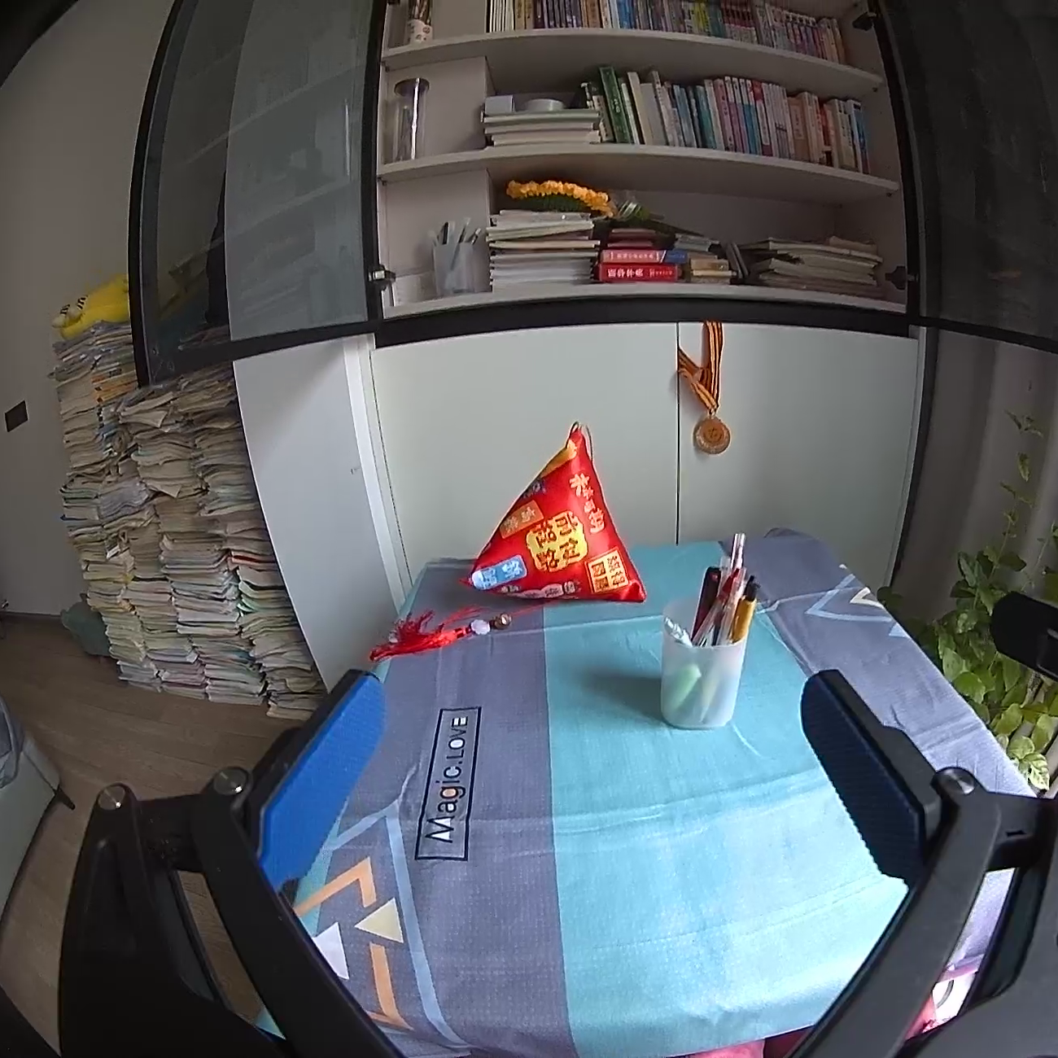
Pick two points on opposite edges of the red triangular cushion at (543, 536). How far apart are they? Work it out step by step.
Real size ≈ 15.9 cm
Edge pixels: (475, 562), (609, 512)
Size in the image = √((609 - 475)² + (562 - 512)²) = 143 px
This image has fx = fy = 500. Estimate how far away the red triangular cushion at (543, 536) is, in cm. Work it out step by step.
Depth = focal length · real size / size in the image = 500 · 15.9 / 143 = 55.6 cm
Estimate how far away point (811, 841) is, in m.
0.284
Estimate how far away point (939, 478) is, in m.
0.903
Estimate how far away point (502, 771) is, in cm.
36.4
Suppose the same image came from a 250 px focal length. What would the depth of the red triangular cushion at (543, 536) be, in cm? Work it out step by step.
Depth = focal length · real size / size in the image = 250 · 15.9 / 143 = 27.8 cm
